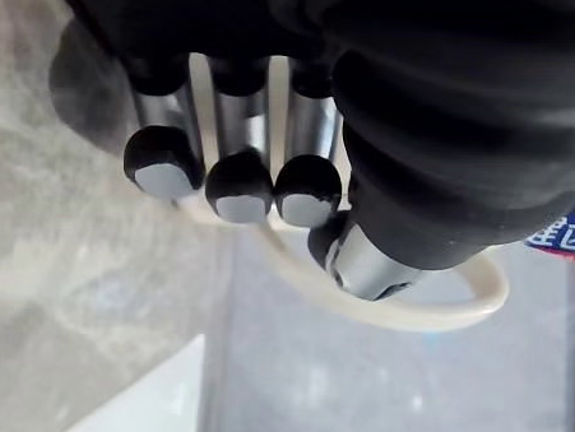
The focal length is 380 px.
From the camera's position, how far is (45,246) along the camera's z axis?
97 mm

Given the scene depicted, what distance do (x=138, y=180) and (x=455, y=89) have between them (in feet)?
0.247

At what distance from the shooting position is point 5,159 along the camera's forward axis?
0.264ft

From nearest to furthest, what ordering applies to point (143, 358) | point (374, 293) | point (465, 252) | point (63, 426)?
point (465, 252) → point (374, 293) → point (63, 426) → point (143, 358)

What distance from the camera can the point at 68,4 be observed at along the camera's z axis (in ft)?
0.286

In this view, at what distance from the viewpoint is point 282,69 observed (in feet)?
0.375

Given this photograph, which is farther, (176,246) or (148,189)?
(176,246)

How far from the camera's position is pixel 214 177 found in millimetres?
104

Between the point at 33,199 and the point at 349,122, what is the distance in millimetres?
76

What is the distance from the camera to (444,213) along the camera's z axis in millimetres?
66

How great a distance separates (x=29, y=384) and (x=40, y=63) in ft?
0.279

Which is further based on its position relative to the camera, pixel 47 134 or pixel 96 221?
pixel 96 221

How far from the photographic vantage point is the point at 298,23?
66 millimetres

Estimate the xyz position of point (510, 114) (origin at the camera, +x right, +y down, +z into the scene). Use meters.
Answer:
(0.029, -0.013, 0.052)

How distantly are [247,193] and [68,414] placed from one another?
10.3 centimetres

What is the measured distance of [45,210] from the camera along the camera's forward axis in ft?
0.311

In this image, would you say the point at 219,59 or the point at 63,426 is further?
the point at 63,426

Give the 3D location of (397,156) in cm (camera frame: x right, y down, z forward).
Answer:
(1.7, -0.9, 6.3)

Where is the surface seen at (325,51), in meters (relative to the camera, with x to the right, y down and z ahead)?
(0.007, -0.031, 0.076)

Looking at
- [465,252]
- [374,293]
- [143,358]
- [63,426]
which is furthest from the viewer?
[143,358]

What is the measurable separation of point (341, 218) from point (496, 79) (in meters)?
0.060

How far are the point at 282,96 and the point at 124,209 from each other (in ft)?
0.215

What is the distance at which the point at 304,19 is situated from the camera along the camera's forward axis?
6.5cm
